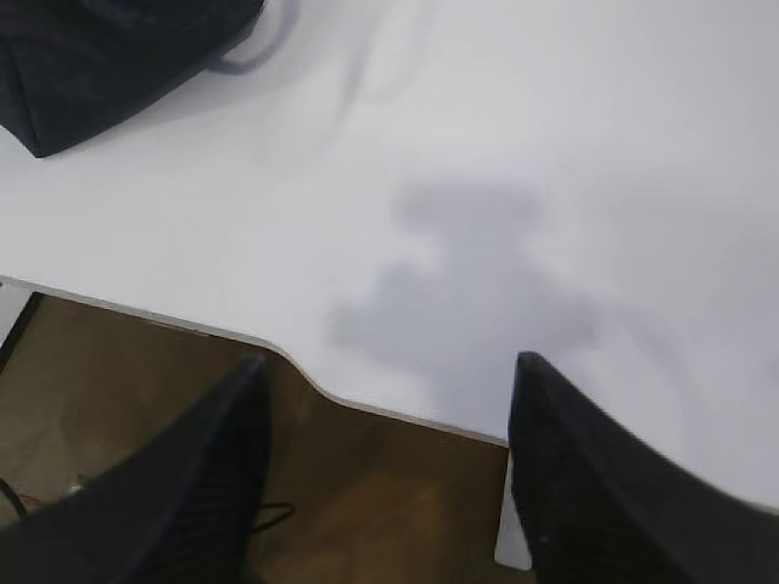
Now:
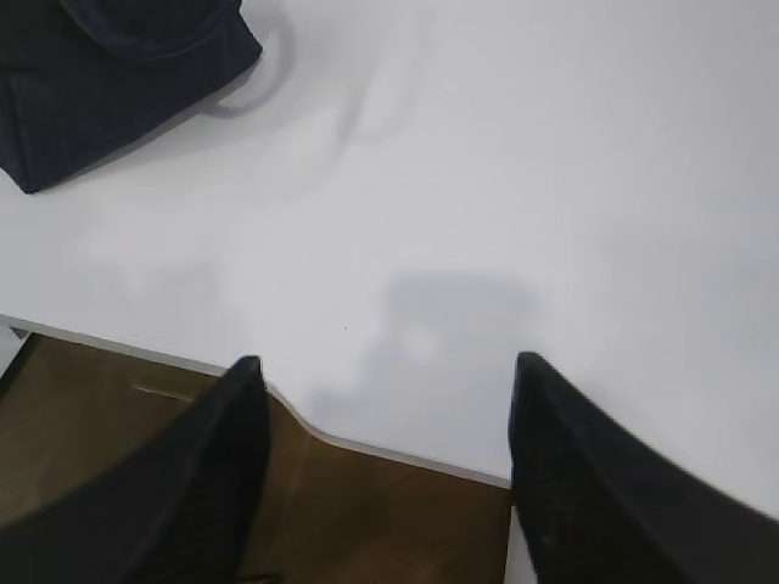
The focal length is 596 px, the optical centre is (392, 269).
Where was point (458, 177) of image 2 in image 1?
[464, 138]
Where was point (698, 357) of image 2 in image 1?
[692, 321]
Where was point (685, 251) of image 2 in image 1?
[688, 215]
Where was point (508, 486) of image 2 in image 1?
[506, 446]
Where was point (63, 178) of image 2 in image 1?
[72, 142]
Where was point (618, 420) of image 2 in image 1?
[613, 383]
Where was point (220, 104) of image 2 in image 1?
[225, 58]
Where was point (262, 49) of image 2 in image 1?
[263, 1]
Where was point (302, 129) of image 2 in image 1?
[307, 87]
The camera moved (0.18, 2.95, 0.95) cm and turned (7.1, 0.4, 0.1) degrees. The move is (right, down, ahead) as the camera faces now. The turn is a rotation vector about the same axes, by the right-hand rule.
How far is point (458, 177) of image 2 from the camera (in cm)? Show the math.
Match in image 1: (464, 138)
Lens distortion: small
With the camera's turn undone = (464, 138) rotated by (-7.1, -0.4, -0.1) degrees = (458, 214)
Disparity in y = 214 - 177 = 37 px
Pixels from centre = 214 - 269 = -55 px
Depth = (focal length * move down - pixels from centre * move ahead) / disparity = (596 * 2.95 - (-55) * 0.95) / 37 = (1758.2 - (-52.25)) / 37 = 1810.45 / 37 = 48.9 cm
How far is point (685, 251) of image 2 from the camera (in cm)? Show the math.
Match in image 1: (688, 215)
Lens distortion: small
With the camera's turn undone = (688, 215) rotated by (-7.1, -0.4, -0.1) degrees = (682, 289)
Disparity in y = 289 - 251 = 38 px
Pixels from centre = 289 - 269 = 20 px
Depth = (focal length * move down - pixels from centre * move ahead) / disparity = (596 * 2.95 - 20 * 0.95) / 38 = (1758.2 - 19) / 38 = 1739.2 / 38 = 45.8 cm
